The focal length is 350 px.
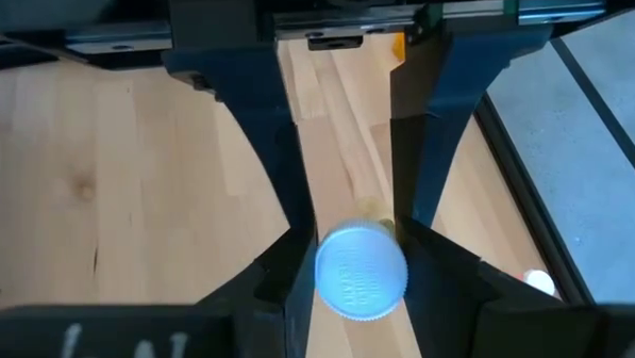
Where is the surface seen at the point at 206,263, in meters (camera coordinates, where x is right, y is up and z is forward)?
(-0.117, -0.089, 0.365)

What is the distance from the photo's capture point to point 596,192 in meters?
1.36

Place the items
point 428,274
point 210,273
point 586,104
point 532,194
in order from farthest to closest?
point 586,104
point 532,194
point 210,273
point 428,274

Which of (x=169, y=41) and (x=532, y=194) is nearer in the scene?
(x=169, y=41)

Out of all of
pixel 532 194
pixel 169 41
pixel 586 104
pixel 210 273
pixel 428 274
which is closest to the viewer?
pixel 428 274

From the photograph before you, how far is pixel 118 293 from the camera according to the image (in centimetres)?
34.8

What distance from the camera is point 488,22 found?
105mm

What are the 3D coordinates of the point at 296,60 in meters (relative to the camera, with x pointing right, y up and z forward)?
(-0.030, 0.166, 0.486)

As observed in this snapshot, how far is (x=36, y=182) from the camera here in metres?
0.39

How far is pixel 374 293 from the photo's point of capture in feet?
0.29

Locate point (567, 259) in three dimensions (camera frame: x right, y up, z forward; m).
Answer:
(0.274, -0.088, 0.372)

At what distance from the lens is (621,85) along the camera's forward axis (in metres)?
1.62

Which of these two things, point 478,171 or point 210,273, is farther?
point 478,171

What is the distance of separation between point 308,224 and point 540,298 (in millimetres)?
62

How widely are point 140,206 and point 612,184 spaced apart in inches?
67.79

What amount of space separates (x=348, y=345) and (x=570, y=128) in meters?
1.62

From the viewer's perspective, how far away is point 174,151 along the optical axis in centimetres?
41.5

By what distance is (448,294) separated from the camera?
0.231ft

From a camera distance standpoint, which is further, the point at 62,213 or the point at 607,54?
the point at 607,54

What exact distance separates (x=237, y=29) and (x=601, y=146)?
72.96 inches

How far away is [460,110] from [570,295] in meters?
0.36

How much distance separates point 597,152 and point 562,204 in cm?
33.2

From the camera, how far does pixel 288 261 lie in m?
0.08
